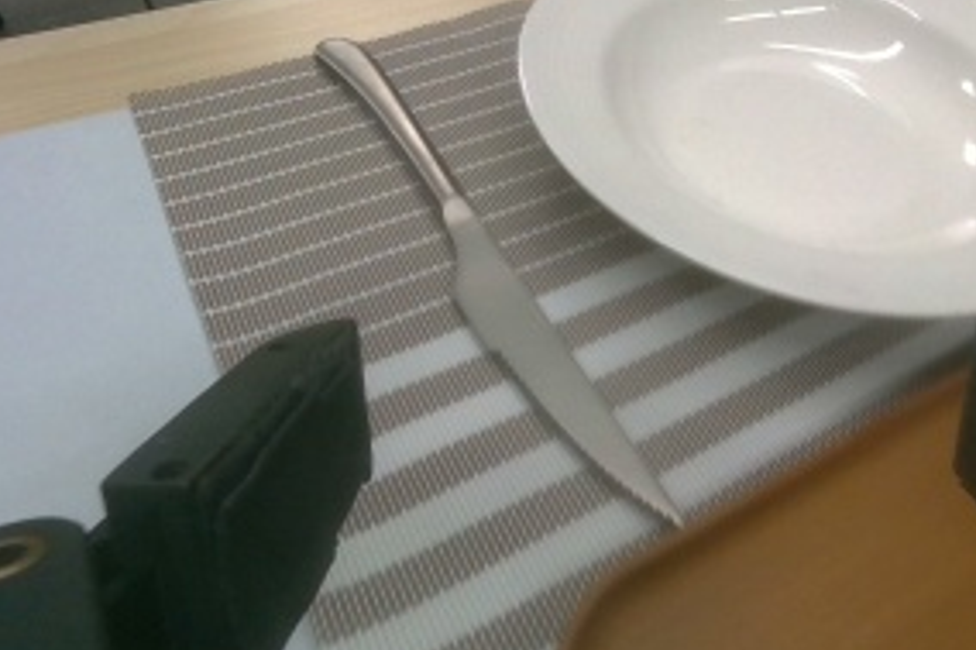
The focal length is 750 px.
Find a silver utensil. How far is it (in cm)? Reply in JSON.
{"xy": [506, 318], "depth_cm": 22.0}
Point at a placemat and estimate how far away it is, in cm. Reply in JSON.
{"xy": [740, 376], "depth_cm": 21.7}
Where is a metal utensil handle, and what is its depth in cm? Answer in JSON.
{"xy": [345, 60], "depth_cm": 28.6}
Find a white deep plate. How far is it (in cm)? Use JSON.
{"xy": [819, 111], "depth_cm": 29.2}
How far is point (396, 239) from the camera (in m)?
0.240
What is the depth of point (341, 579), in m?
0.170
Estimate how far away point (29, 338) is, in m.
0.204
